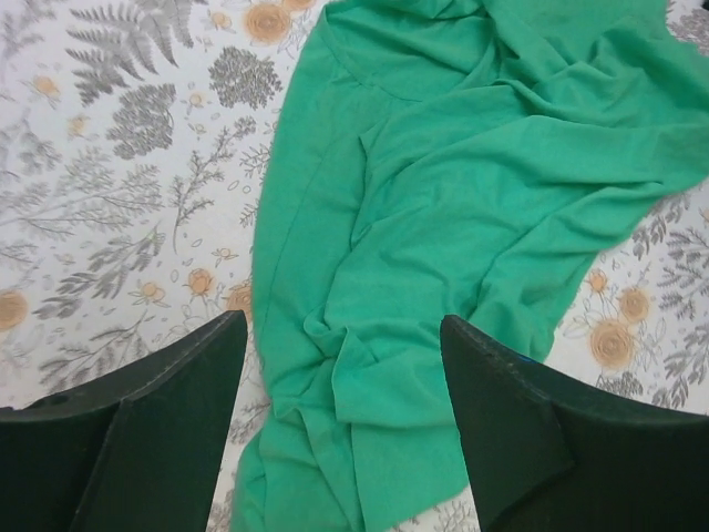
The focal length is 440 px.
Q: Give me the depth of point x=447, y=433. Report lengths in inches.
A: approximately 12.2 inches
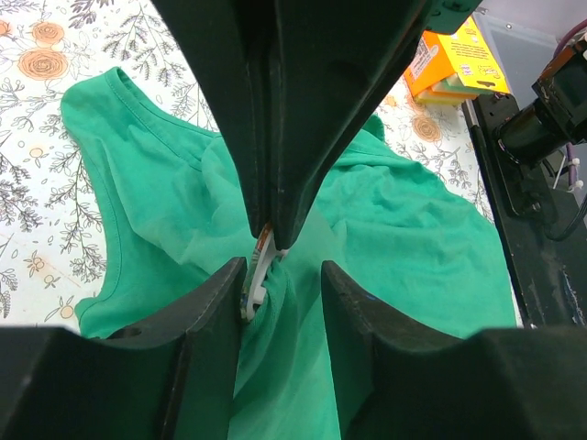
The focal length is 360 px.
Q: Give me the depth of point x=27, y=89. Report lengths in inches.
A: approximately 12.1 inches
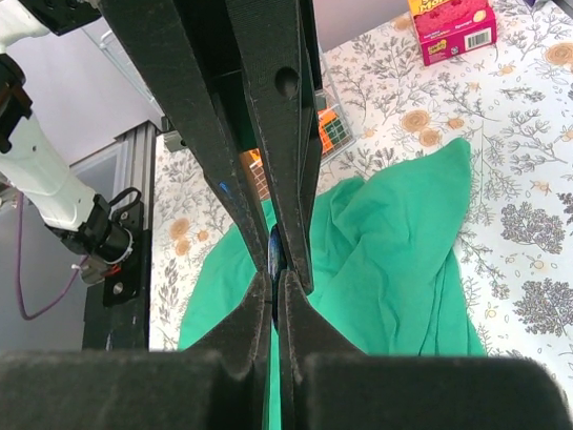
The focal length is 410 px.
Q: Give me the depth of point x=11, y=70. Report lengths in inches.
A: approximately 15.8 inches
